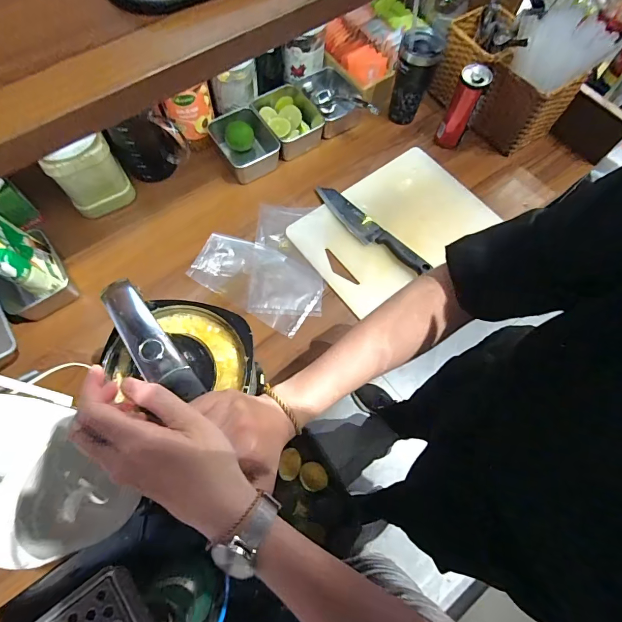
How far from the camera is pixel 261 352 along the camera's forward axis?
2.062ft

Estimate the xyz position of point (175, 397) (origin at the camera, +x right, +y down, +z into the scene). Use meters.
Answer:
(-0.100, 0.064, 0.273)

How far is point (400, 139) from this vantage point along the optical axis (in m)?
0.829

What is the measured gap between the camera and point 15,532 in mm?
414

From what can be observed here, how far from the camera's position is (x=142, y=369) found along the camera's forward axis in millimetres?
323

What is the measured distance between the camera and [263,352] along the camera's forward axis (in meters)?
0.628

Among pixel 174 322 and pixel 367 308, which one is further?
pixel 367 308

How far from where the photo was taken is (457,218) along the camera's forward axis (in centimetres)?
71.8

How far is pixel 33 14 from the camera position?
0.434 metres

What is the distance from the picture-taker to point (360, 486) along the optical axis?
1.284 meters

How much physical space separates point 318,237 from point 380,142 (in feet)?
0.948

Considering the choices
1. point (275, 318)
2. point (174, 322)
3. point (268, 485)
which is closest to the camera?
point (268, 485)

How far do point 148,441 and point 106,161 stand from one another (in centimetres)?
55.2

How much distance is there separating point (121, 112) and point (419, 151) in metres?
0.601

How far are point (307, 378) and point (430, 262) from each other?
40.2 centimetres

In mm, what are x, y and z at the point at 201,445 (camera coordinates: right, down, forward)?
(-77, 95, 262)

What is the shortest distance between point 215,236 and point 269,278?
0.424 ft

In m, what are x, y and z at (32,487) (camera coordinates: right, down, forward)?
(-0.337, 0.214, 0.444)

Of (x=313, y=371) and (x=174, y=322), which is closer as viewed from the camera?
(x=313, y=371)

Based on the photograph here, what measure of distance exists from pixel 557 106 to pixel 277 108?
0.561 m

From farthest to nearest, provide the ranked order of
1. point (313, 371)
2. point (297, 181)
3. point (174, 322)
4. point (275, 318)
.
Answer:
point (297, 181) → point (275, 318) → point (174, 322) → point (313, 371)

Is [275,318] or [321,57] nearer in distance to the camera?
[275,318]

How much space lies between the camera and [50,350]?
2.024 feet
